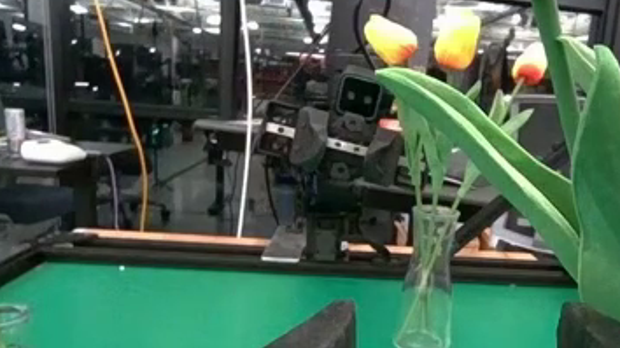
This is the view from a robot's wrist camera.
Please compute the straight-line distance between the spot at pixel column 27, row 132 and the spot at pixel column 176, row 27. [feet] Roughly is fine.
Answer: That's roughly 5ft.
closer to camera: the spot at pixel column 126, row 77 or the spot at pixel column 387, row 312?
Answer: The spot at pixel column 387, row 312 is nearer.
In this picture, how far from the camera is the spot at pixel column 0, row 149? [feet] Roughly is fine.
Answer: Roughly 7ft.
Depth of the spot at pixel column 209, row 32 from the viewer? [feet] Roughly is fine.
Answer: About 12ft.
Report the depth value at the spot at pixel column 176, row 27. [feet] Roughly is fine.
Answer: 12ft.
Which is farther from the spot the photo was taken from, the spot at pixel column 27, row 247 or the spot at pixel column 27, row 132?
Answer: I'd go with the spot at pixel column 27, row 132.
